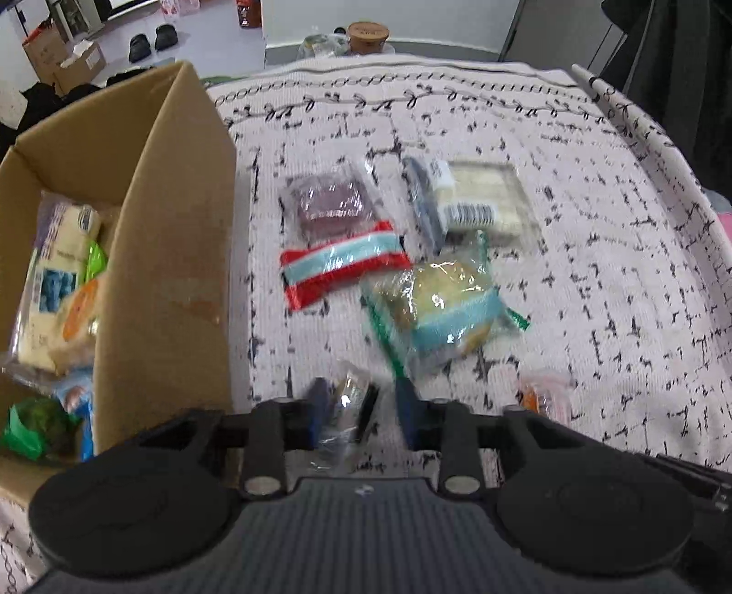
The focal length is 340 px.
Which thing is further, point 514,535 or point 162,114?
point 162,114

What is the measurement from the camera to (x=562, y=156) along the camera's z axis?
0.729 ft

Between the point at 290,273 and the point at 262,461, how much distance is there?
0.403ft

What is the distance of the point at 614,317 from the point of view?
17.5 cm

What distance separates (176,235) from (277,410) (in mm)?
74

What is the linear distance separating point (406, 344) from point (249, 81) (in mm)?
262

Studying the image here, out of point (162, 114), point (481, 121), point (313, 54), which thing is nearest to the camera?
point (162, 114)

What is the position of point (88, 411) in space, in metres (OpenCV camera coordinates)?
(-0.131, 0.051, 0.116)

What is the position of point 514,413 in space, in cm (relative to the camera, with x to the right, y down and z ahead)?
(4.5, 3.2, 9.0)

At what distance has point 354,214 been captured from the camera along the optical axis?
183 mm

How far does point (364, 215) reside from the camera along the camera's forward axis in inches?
7.29

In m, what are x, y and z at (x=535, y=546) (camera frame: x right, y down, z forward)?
(0.028, 0.039, 0.039)

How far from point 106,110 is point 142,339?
5.94 inches

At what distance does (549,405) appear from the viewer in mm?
160

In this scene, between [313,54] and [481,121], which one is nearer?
[481,121]

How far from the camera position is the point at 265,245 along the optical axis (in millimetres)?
190

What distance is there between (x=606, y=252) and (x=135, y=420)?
26.4cm

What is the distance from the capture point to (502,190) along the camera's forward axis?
0.598 feet

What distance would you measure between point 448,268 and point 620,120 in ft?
0.979

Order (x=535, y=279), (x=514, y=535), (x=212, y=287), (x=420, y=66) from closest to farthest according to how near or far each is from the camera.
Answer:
(x=514, y=535) → (x=212, y=287) → (x=535, y=279) → (x=420, y=66)

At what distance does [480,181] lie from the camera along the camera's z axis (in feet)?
0.601

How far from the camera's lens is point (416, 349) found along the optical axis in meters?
0.153

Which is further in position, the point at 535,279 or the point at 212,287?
the point at 535,279
